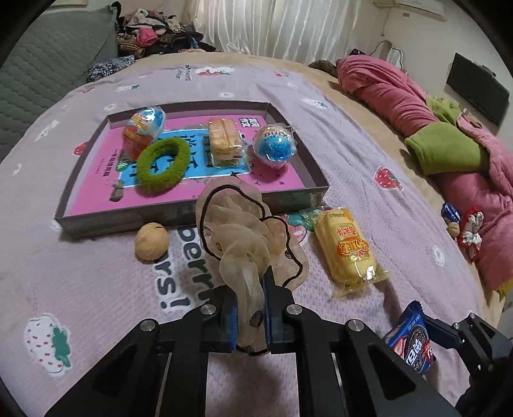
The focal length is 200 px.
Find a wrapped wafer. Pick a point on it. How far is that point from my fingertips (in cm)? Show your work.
Where the fingertips would meet: at (253, 271), depth ≈ 13.1 cm
Wrapped wafer: at (224, 138), depth ≈ 23.1 cm
Ahead = object depth - fingertip depth = 23.1 - 13.1 = 10.0 cm
Right of the fingertips ≈ -3.6 cm
Down from the fingertips ≈ -13.6 cm
Distance = √(ahead² + right² + down²) = √(10.0² + (-3.6)² + (-13.6)²) = 17.3 cm
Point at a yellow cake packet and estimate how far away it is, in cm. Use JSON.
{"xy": [348, 247], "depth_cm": 15.9}
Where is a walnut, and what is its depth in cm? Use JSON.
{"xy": [151, 241], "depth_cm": 15.2}
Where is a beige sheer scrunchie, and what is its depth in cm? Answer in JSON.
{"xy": [239, 231], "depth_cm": 10.4}
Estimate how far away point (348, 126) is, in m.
0.401
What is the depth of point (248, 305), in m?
0.089
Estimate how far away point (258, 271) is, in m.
0.104
